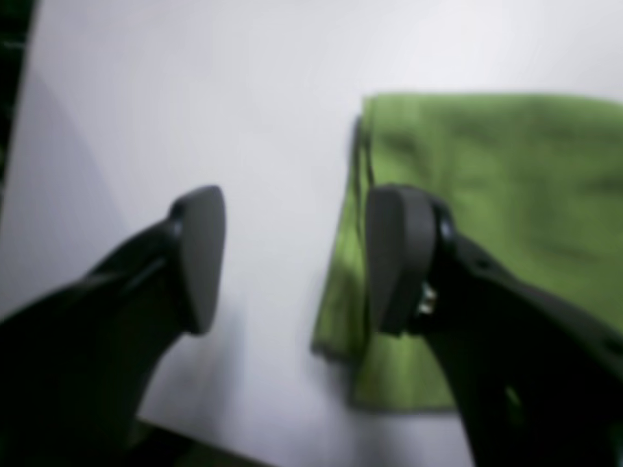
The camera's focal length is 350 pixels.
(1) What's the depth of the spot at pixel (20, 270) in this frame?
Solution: 8.7 inches
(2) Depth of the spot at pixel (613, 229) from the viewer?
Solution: 6.2 inches
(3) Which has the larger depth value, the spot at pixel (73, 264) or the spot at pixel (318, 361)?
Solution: the spot at pixel (73, 264)
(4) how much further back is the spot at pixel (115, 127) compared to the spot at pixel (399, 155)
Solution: 1.6 inches
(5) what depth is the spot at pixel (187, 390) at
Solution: 7.6 inches
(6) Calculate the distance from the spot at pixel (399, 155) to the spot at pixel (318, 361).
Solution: 4.2 inches
